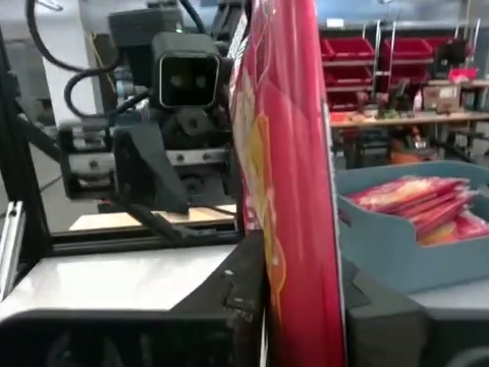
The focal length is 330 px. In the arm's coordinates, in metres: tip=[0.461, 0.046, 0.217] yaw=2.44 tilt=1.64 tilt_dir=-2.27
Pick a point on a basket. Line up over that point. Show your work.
Basket: at (443, 250)
Spot straight below the gripper: below the picture
Offset right in the picture: about 0.217 m
Offset up in the picture: about 0.253 m
Picture right, in the arm's axes = (cos(yaw), sin(yaw)) = (cos(2.44), sin(2.44)) = (-0.764, 0.645)
Picture up, in the arm's axes = (-sin(yaw), cos(yaw)) = (-0.645, -0.764)
Move = offset right * picture right + offset up * picture up = 0.217 * (-0.764, 0.645) + 0.253 * (-0.645, -0.764) = (-0.329, -0.053) m
Goal = tip + move = (0.461, 0.046) + (-0.329, -0.053) = (0.132, -0.007) m
Distance to move = sqrt((-0.329)^2 + (-0.053)^2) = 0.333 m
Lined up before the move (within 0.02 m)? 0.333 >= 0.02, so no
